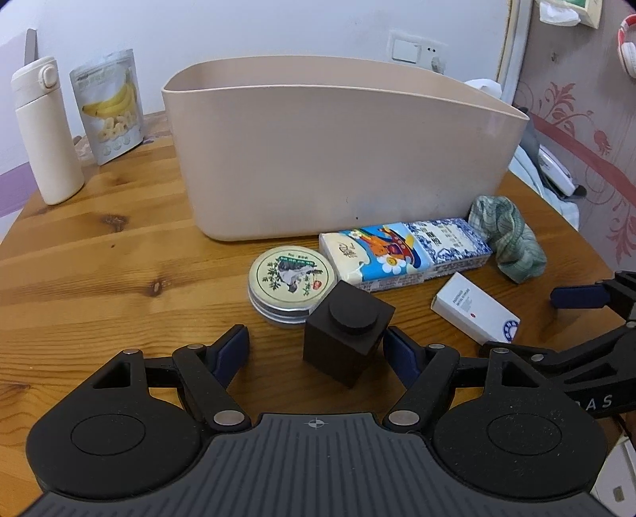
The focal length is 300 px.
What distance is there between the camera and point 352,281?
177 millimetres

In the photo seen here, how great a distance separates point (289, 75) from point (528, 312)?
1.118ft

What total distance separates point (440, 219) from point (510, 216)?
64mm

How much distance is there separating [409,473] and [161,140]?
1.562 feet

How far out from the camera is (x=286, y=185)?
0.18 m

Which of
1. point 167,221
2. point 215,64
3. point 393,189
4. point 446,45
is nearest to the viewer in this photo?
point 393,189

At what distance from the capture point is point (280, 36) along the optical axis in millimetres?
473

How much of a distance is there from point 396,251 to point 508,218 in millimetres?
94

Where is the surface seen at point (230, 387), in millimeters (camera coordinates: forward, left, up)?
(143, 46, -67)

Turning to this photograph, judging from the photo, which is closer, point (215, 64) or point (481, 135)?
point (481, 135)

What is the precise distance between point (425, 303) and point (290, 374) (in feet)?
0.34

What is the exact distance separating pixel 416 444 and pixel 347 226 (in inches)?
7.05

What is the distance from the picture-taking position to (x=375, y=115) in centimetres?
15.2

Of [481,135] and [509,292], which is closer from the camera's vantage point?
[481,135]

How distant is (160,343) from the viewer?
0.16 meters

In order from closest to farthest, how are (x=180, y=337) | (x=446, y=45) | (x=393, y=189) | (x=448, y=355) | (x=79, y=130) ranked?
(x=448, y=355)
(x=180, y=337)
(x=393, y=189)
(x=79, y=130)
(x=446, y=45)

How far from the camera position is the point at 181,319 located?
0.559 feet

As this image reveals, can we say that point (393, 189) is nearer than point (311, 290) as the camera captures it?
No

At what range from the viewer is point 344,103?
14.4 cm

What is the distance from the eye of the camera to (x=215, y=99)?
0.426 ft

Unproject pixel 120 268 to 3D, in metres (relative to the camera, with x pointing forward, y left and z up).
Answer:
(0.195, 0.152, -0.006)

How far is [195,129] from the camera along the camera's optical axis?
0.14m

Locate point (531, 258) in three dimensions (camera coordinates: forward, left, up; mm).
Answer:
(198, -178, 2)
